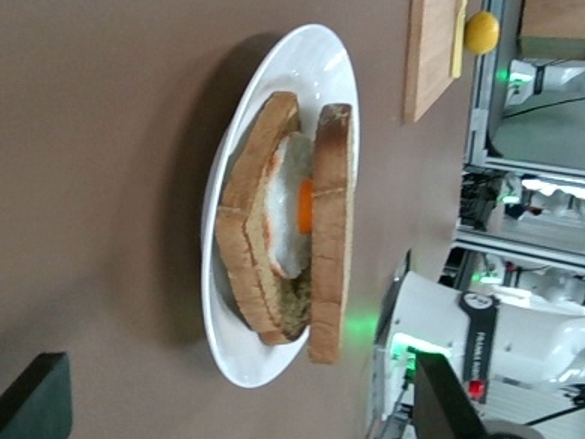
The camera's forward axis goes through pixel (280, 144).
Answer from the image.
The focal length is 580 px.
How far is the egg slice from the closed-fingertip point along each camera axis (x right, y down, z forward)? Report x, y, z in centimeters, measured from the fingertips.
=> (1.7, -5.1, 18.2)
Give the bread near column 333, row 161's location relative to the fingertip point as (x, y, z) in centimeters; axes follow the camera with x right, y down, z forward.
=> (3.9, -5.3, 14.7)
